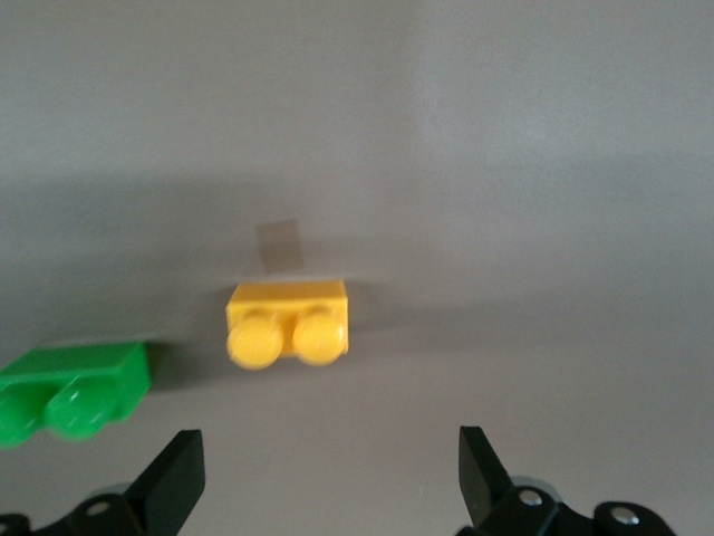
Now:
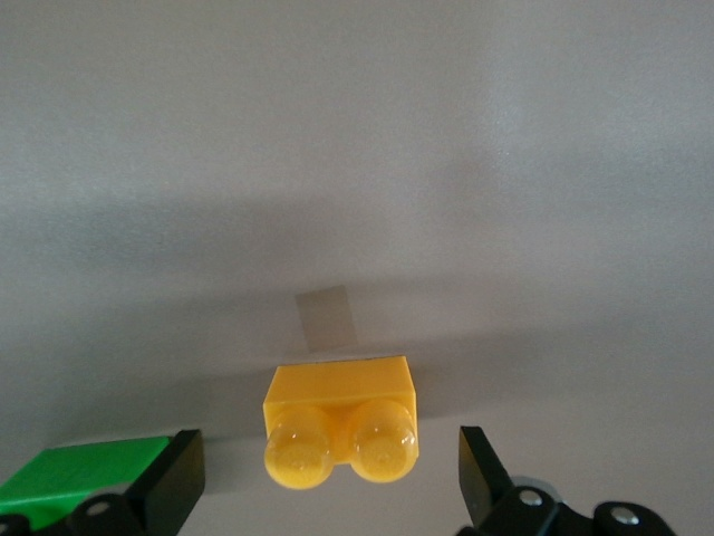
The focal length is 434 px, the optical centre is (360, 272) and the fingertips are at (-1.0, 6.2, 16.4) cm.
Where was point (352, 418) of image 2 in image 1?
[297, 318]
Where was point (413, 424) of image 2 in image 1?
[344, 322]
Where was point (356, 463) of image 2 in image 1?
[299, 349]
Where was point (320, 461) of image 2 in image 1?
[271, 346]
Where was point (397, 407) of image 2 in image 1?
[333, 310]
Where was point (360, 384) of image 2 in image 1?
[305, 296]
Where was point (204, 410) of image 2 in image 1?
[174, 319]
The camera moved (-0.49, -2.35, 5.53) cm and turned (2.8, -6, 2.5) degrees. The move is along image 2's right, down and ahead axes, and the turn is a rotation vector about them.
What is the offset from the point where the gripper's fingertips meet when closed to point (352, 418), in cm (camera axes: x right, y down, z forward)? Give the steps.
Same point in image 1: (297, 318)
Lens distortion: small
Without the rotation = (297, 318) rotated by (-2.8, 6, -2.5) degrees = (345, 341)
Shift in y = 341 - 418 = -77 px
Pixels from centre = 341 - 272 = 69 px
Depth = (focal length · move down - pixels from centre · move ahead) / shift = (434 · (-2.35) - 69 · 5.53) / (-77) = (-1019.9 - 381.57) / (-77) = -1401.47 / (-77) = 18.2 cm
Right of the camera = (x - centre x) · depth / focal length = (352 - 360) · 18.2 / 434 = -0.3 cm
Down from the camera = (y - centre y) · depth / focal length = (418 - 272) · 18.2 / 434 = 6.1 cm
Offset = (right, down, depth) - fingertips = (-0.3, 6.1, 18.2) - (-1.0, 6.2, 16.4) = (0.7, -0.1, 1.8) cm
Between the fingers? no
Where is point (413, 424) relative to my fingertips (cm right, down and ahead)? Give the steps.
Same point in image 1: (344, 322)
Lens distortion: small
Without the rotation = (344, 322) rotated by (-2.8, 6, -2.5) degrees = (392, 343)
Shift in y = 343 - 424 = -81 px
Pixels from centre = 343 - 272 = 71 px
Depth = (focal length · move down - pixels from centre · move ahead) / shift = (434 · (-2.35) - 71 · 5.53) / (-81) = (-1019.9 - 392.63) / (-81) = -1412.53 / (-81) = 17.4 cm
Right of the camera = (x - centre x) · depth / focal length = (413 - 360) · 17.4 / 434 = 2.1 cm
Down from the camera = (y - centre y) · depth / focal length = (424 - 272) · 17.4 / 434 = 6.1 cm
Offset = (right, down, depth) - fingertips = (2.1, 6.1, 17.4) - (-1.0, 6.2, 16.4) = (3.1, -0.1, 1.0) cm
Between the fingers? maybe
